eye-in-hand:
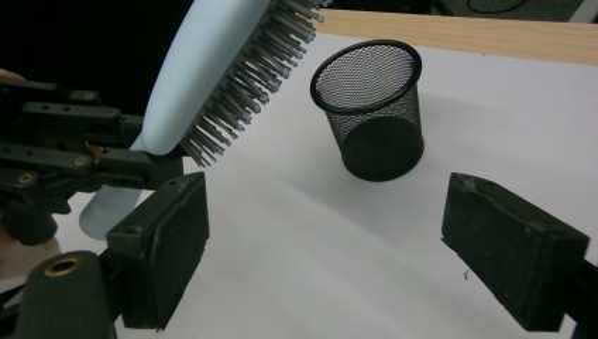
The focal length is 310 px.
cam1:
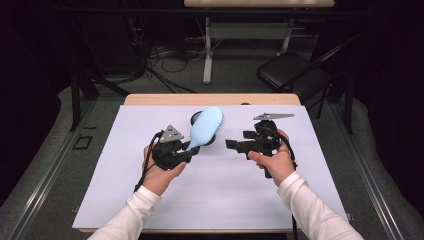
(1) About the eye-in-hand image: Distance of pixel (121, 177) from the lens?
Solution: Approximately 15.9 cm.
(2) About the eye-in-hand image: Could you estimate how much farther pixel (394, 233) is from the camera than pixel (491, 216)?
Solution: Approximately 18.5 cm.
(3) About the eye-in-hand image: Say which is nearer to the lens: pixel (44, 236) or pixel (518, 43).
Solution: Pixel (44, 236).
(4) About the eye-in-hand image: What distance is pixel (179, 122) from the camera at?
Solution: Approximately 13.9 cm.
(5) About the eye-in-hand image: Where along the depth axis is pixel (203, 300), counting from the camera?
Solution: Approximately 28.7 cm.
